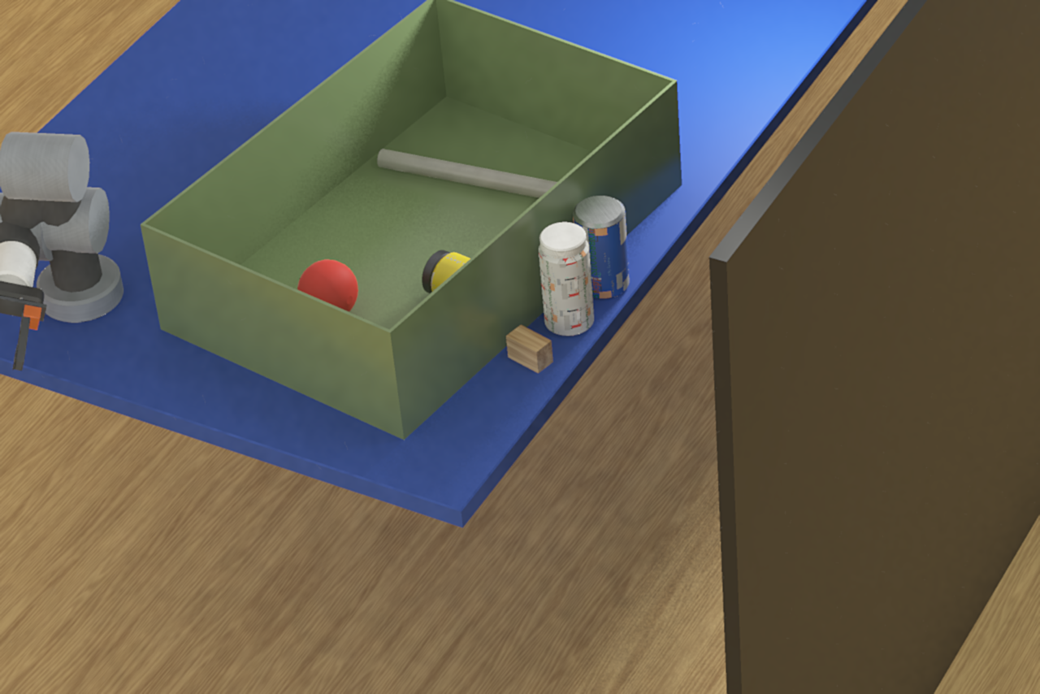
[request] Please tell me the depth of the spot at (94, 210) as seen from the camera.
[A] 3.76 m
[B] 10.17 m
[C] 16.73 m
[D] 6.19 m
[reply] A
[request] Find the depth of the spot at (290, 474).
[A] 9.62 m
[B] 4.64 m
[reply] B
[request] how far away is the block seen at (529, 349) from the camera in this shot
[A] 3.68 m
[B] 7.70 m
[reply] A
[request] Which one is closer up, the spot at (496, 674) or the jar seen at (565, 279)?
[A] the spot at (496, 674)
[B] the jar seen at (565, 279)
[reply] B
